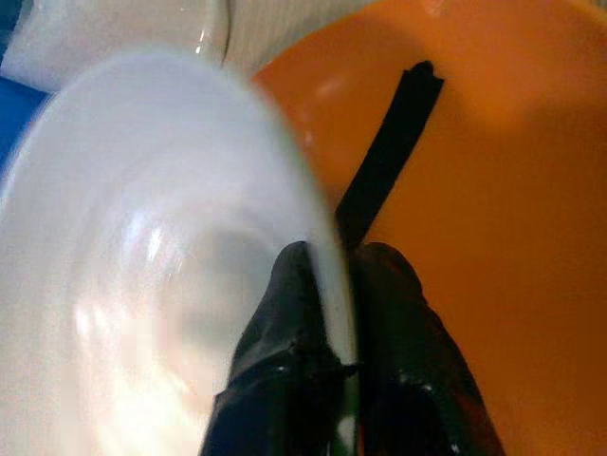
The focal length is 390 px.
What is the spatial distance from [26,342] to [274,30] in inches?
7.01

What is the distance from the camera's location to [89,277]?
0.488 ft

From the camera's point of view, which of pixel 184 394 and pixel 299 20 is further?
pixel 299 20

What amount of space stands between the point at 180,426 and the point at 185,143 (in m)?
0.10

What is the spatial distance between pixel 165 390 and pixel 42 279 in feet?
0.21

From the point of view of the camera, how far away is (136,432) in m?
0.14

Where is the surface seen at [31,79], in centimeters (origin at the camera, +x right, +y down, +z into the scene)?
(-13.5, -7.1, 19.0)

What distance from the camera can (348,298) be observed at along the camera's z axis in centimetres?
7.2

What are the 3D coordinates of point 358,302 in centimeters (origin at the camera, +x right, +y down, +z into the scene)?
(1.0, 1.5, 7.2)

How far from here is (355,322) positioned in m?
0.07

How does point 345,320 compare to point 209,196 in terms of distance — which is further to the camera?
point 209,196

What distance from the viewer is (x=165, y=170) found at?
0.427 ft

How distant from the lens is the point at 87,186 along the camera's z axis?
140mm

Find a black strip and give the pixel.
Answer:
(388,152)

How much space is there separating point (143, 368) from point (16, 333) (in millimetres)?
50

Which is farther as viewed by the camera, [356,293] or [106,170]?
[106,170]

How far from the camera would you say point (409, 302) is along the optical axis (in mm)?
68

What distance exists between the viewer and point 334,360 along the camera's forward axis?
0.06 meters
